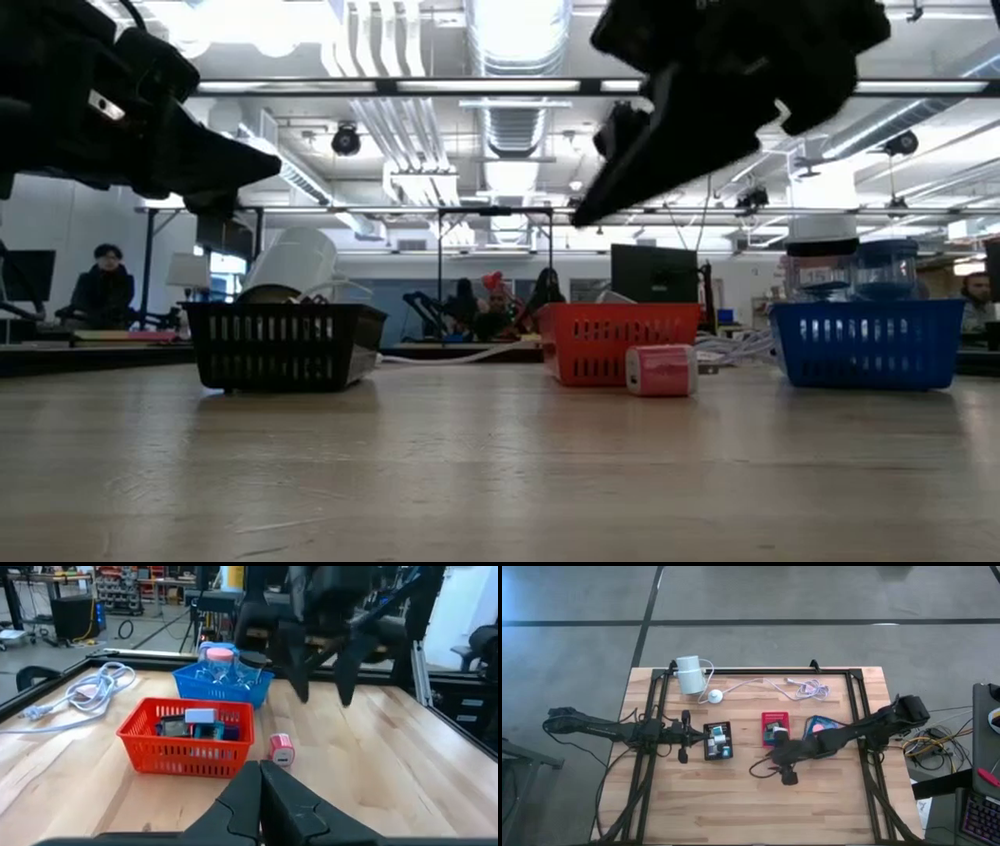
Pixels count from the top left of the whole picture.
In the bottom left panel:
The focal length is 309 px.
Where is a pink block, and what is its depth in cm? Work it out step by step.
Location: (280, 747)
Opposite edges: (269, 750), (294, 750)
Apparent span = 294 - 269 = 25 px
Real span: about 3.1 cm
Depth = focal length * real span / apparent span = 309 * 3.1 / 25 = 38.3 cm
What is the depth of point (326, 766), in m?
0.401
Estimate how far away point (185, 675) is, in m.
0.561
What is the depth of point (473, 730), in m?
0.737
